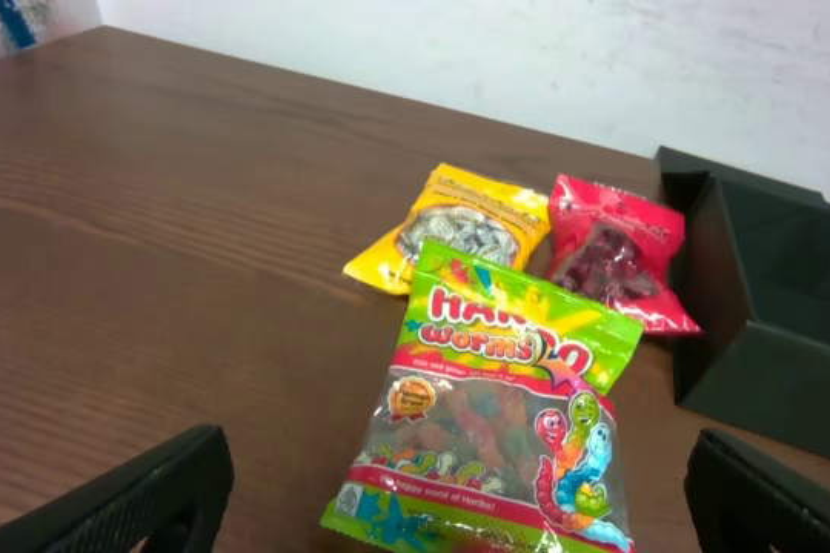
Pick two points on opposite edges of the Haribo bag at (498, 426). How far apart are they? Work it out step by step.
Actual size ≈ 12.9 cm
Edges: (385, 386), (619, 470)
Size in pixels = √((619 - 385)² + (470 - 386)²) = 249 px
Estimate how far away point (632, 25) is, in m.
0.55
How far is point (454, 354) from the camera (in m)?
0.28
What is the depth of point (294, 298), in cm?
32.3
